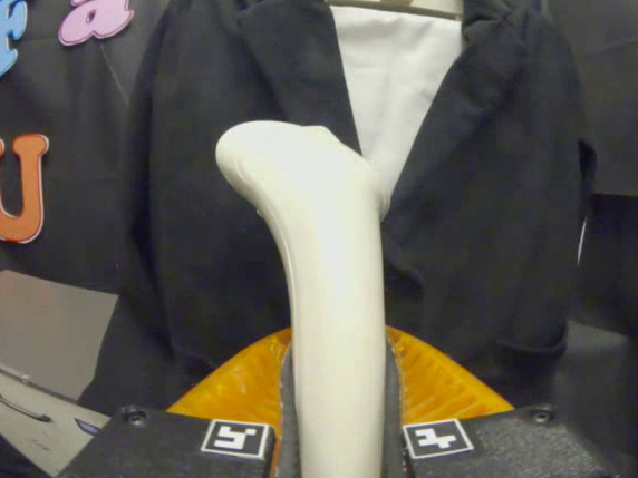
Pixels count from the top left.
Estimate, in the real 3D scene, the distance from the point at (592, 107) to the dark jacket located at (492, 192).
About 0.665 m apart.
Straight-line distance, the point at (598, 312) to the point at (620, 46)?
Straight line: 0.743 m.
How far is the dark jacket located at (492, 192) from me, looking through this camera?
The depth is 0.249 m.
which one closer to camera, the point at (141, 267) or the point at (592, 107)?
That would be the point at (141, 267).
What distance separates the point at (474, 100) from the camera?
That's 0.220 m.
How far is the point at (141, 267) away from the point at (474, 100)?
Around 0.326 m, point to point.
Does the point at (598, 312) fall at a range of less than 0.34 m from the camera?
no
